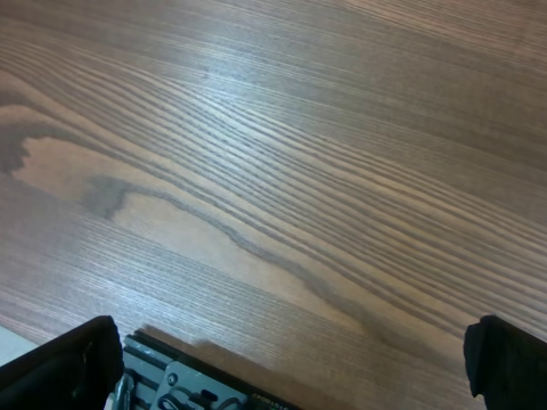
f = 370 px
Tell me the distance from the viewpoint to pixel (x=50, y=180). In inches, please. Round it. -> 16 inches
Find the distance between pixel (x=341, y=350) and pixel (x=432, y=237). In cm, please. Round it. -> 13 centimeters
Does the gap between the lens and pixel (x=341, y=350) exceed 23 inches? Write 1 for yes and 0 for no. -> 0
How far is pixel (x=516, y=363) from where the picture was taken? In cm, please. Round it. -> 8 centimeters
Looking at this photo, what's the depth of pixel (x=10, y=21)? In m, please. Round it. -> 0.41 meters
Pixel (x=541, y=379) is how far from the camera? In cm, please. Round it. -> 7 centimeters
